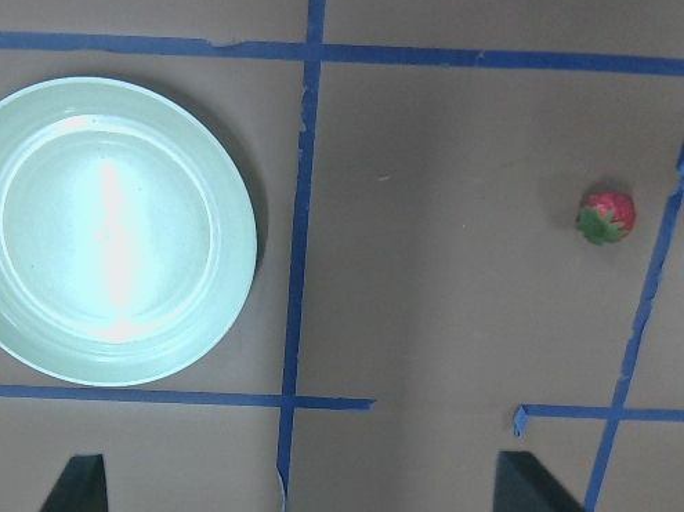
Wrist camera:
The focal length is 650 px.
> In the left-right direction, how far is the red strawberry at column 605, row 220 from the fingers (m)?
right by 0.197 m
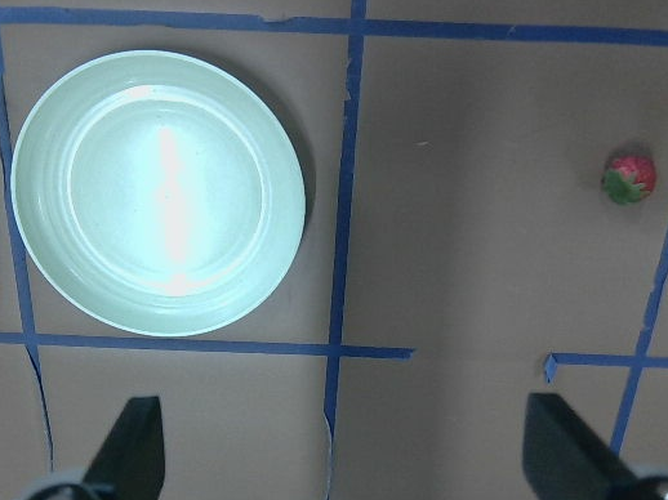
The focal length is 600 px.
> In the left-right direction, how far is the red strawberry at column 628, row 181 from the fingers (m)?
right by 0.199 m
